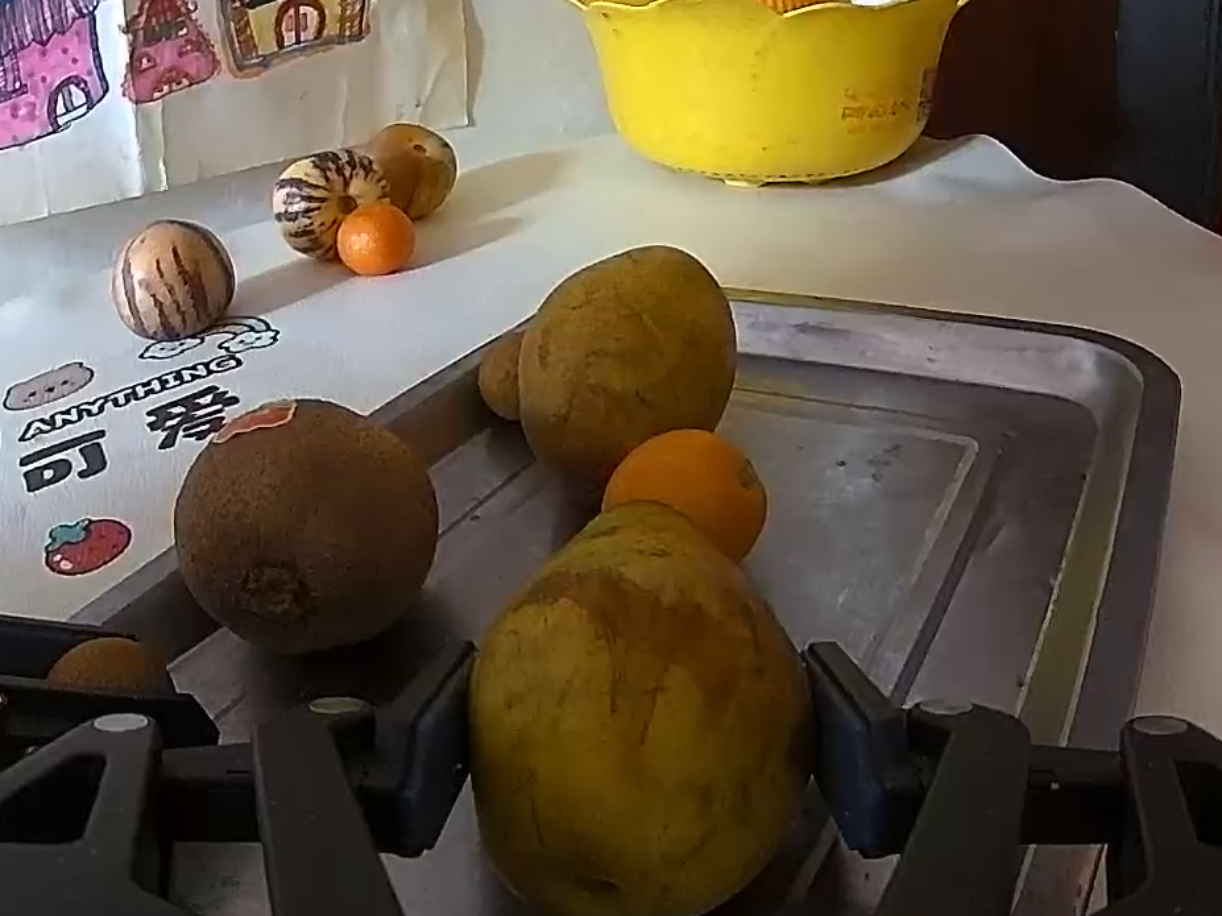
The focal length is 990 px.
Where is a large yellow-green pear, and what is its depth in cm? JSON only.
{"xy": [641, 721], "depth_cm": 10.7}
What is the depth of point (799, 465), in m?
0.251
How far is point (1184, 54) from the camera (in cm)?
60.0
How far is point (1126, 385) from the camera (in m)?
0.245
